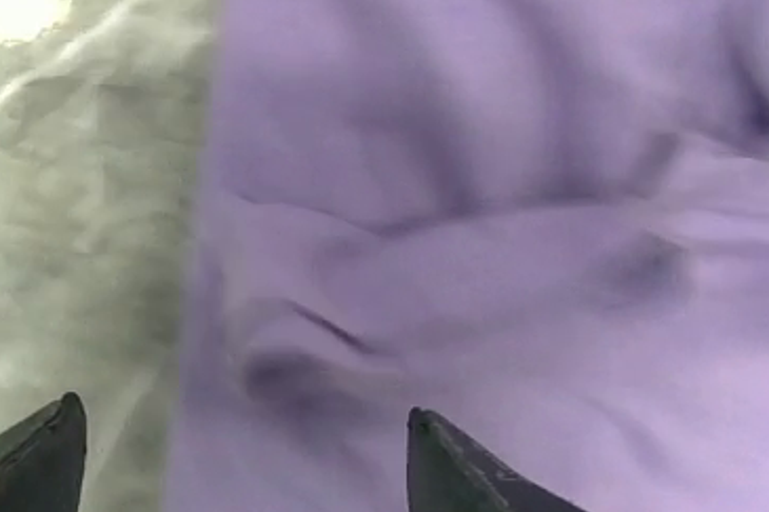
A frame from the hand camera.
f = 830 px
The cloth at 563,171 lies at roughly 22.6 centimetres from the camera.
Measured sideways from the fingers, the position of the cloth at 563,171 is 8.3 centimetres to the right.
